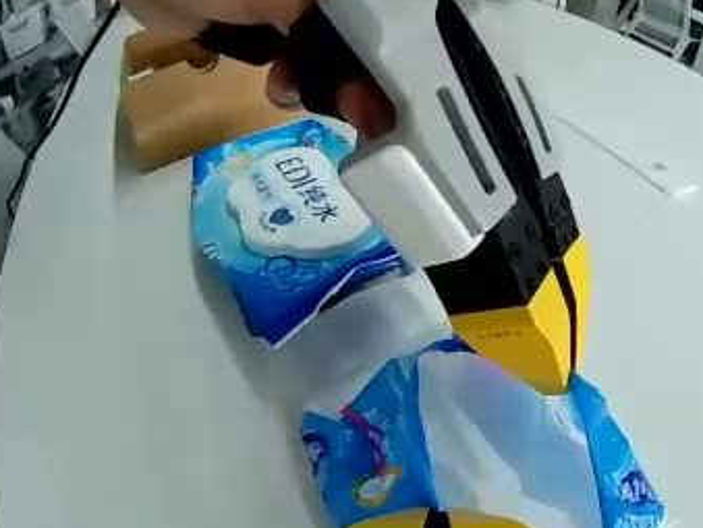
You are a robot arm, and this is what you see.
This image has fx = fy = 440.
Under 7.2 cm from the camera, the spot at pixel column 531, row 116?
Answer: No.
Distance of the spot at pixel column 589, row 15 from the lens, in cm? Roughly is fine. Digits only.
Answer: 402
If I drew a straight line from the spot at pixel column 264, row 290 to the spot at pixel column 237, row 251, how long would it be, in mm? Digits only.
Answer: 37
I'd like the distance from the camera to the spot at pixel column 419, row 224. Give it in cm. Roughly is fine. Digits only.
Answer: 9
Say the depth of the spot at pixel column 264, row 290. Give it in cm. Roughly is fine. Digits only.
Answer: 21
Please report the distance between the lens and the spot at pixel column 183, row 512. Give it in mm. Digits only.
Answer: 168
